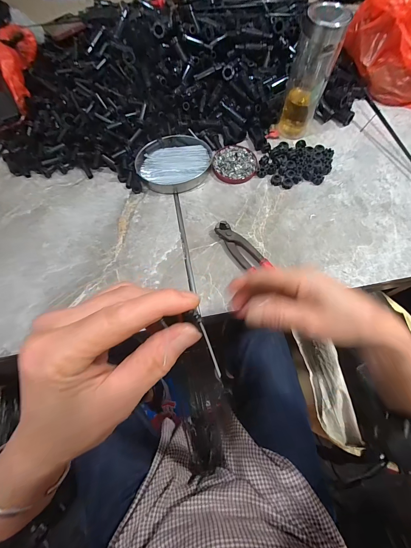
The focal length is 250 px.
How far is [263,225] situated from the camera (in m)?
0.424

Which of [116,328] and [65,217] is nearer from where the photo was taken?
[116,328]

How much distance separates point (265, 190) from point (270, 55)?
1.060 feet

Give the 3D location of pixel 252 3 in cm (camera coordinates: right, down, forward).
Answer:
(11.6, -66.3, 61.4)

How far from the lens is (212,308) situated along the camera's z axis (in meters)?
0.370

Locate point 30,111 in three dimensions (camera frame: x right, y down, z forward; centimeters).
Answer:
(-34.7, -32.2, 49.7)

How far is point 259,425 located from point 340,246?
0.360 m

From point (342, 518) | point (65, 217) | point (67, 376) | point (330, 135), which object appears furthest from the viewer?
point (342, 518)

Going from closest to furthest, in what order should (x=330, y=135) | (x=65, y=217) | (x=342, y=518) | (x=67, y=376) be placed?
(x=67, y=376), (x=65, y=217), (x=330, y=135), (x=342, y=518)

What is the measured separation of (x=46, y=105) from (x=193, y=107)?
11.55 inches

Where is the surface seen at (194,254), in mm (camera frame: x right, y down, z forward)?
(-17, -32, 403)

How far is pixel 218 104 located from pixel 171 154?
154mm

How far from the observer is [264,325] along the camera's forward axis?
24.1 cm

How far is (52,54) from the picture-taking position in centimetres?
53.5

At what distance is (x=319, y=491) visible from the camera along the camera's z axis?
0.423 meters

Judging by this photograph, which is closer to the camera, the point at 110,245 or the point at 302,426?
the point at 110,245

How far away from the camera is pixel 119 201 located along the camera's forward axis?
0.441 metres

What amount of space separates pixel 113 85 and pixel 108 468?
709mm

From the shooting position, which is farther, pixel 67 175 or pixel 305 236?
pixel 67 175

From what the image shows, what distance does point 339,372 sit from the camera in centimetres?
51.1

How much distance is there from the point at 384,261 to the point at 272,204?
0.652 ft

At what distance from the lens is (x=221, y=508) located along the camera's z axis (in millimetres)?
381

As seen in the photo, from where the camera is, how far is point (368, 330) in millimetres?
220
